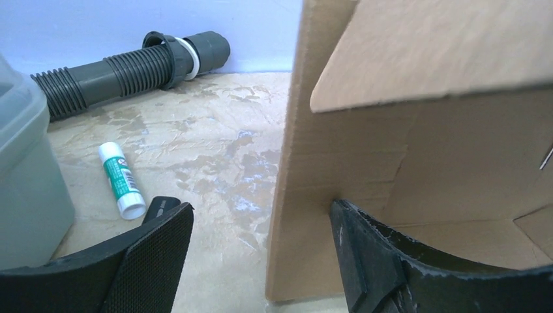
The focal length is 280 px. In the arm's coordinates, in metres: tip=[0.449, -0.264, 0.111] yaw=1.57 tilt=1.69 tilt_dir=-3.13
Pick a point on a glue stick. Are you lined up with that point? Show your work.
Glue stick: pixel (131, 205)
Where the gripper would land if lowered vertically: (266, 204)
Error right in the picture: about -0.101 m
Error up in the picture: about 0.048 m
Picture right, in the arm's axes = (cos(yaw), sin(yaw)) = (cos(1.57), sin(1.57)) = (0.001, 1.000)
Picture up, in the arm's axes = (-sin(yaw), cos(yaw)) = (-1.000, 0.001)
Move = error right * picture right + error up * picture up = -0.101 * (0.001, 1.000) + 0.048 * (-1.000, 0.001) = (-0.048, -0.101) m
New position = tip + move = (0.449, -0.264) + (-0.048, -0.101) = (0.401, -0.365) m
Length of the move = sqrt((-0.048)^2 + (-0.101)^2) = 0.112 m
Lined up (within 0.02 m)? 0.112 >= 0.02, so no
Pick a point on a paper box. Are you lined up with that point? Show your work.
Paper box: pixel (398, 127)
Where the gripper would land if lowered vertically: (266, 204)
Error right in the picture: about 0.056 m
Error up in the picture: about 0.012 m
Picture right, in the arm's axes = (cos(yaw), sin(yaw)) = (cos(1.57), sin(1.57)) = (0.001, 1.000)
Picture up, in the arm's axes = (-sin(yaw), cos(yaw)) = (-1.000, 0.001)
Move = error right * picture right + error up * picture up = 0.056 * (0.001, 1.000) + 0.012 * (-1.000, 0.001) = (-0.012, 0.056) m
New position = tip + move = (0.449, -0.264) + (-0.012, 0.056) = (0.437, -0.208) m
Length of the move = sqrt((-0.012)^2 + 0.056^2) = 0.057 m
Lined up (within 0.02 m)? 0.057 >= 0.02, so no
